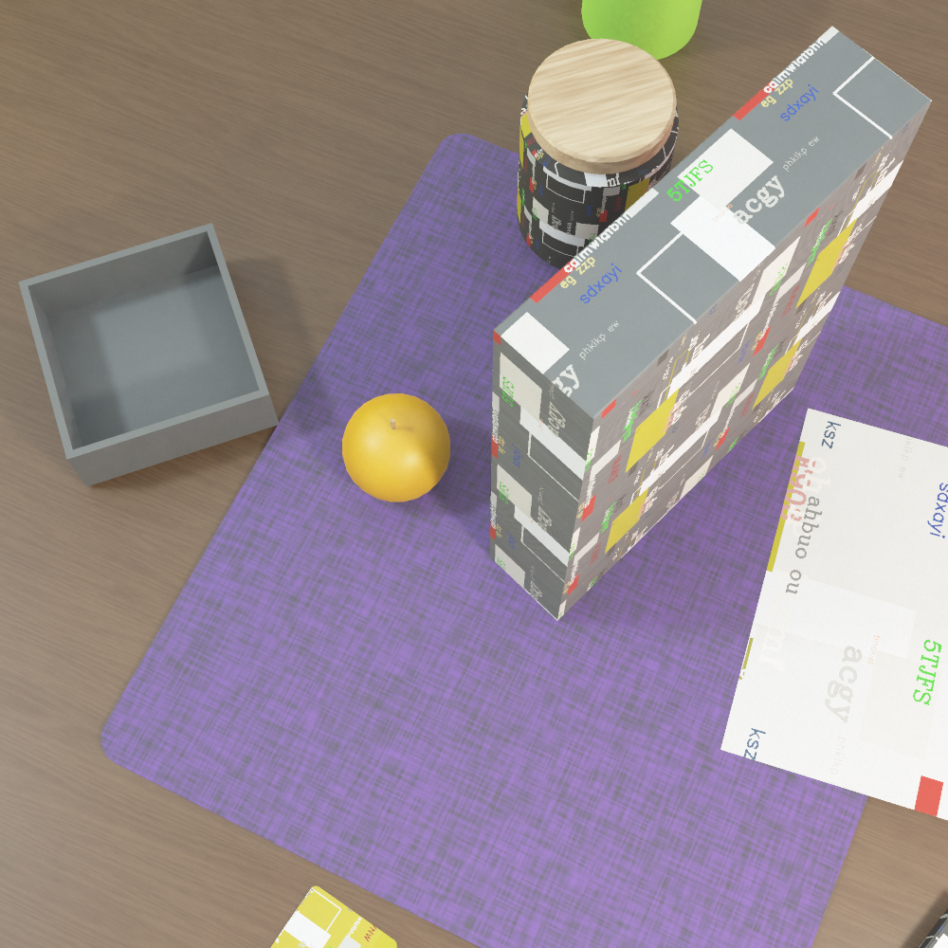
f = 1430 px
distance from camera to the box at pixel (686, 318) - 54.8 centimetres
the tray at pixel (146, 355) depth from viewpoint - 85.3 centimetres
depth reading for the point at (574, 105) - 77.3 centimetres
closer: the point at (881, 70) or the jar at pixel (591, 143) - The point at (881, 70)
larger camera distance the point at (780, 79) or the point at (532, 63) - The point at (532, 63)
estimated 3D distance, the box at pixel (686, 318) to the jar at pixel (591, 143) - 24.6 centimetres
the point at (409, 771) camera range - 76.6 centimetres
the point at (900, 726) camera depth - 77.3 centimetres
